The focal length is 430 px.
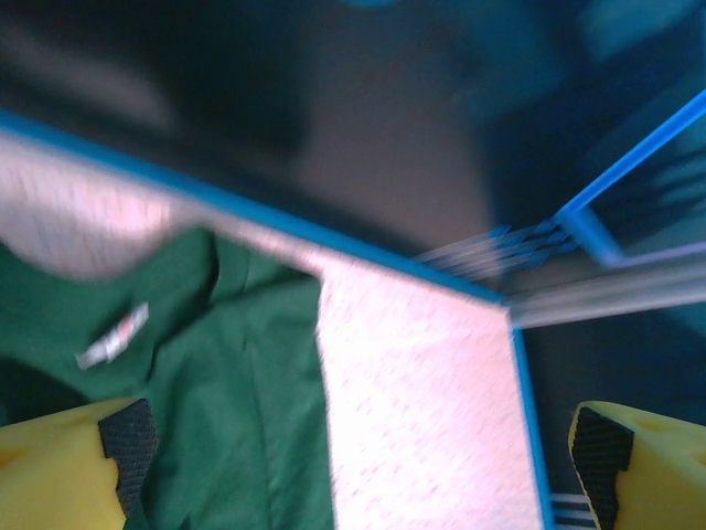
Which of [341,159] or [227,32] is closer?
[227,32]

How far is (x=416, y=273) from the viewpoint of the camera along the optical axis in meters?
0.43

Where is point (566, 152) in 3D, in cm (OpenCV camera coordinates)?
(13.1, -6.8, 26.1)

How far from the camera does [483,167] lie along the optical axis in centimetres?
27.1

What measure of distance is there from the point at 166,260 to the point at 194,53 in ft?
0.33

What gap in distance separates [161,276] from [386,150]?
0.455 feet

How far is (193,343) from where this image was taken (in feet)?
0.71

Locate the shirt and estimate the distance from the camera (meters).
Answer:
(231, 399), 0.228 meters

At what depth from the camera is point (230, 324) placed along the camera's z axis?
0.764ft

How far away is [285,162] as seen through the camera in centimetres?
24.9

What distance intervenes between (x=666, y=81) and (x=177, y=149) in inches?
9.80

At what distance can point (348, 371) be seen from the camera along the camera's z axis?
31.3cm

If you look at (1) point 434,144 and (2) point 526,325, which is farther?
(2) point 526,325

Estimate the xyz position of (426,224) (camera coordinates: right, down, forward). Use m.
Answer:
(0.060, -0.032, 0.350)

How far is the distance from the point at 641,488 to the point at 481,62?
0.558 feet

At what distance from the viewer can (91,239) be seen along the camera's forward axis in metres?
0.20

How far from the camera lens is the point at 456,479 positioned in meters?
0.39

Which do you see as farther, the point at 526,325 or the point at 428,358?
the point at 526,325
